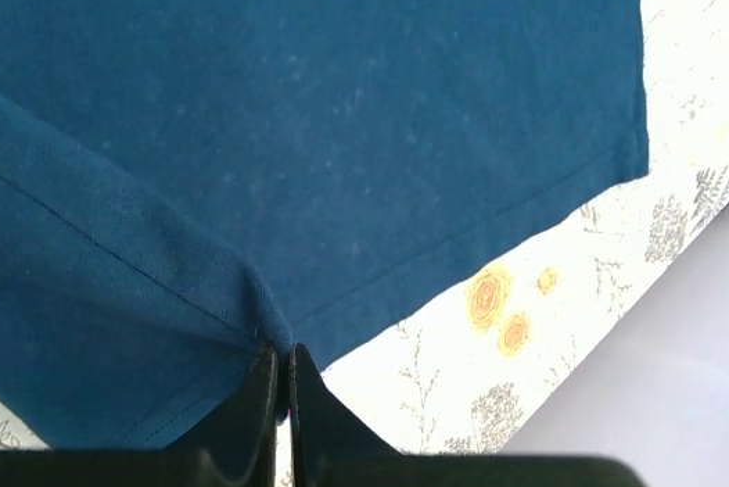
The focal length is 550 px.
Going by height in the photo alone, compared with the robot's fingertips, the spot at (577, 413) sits lower.
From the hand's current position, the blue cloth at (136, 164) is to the left.
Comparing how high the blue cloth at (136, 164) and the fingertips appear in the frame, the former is higher.
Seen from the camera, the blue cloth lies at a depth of 0.169 m.
